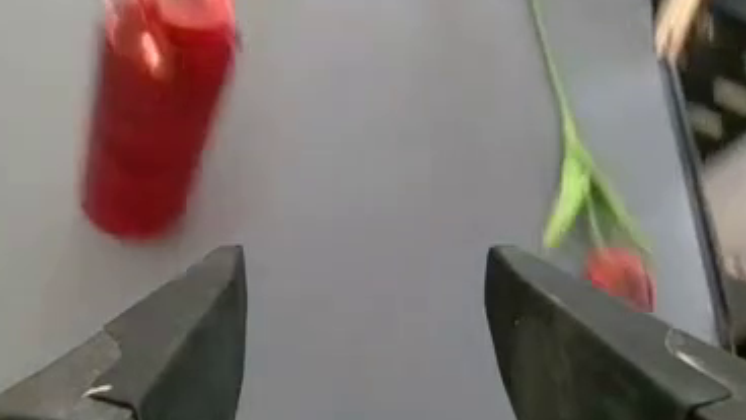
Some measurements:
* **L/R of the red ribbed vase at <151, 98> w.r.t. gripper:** Left.
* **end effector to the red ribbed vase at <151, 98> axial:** 5 inches.
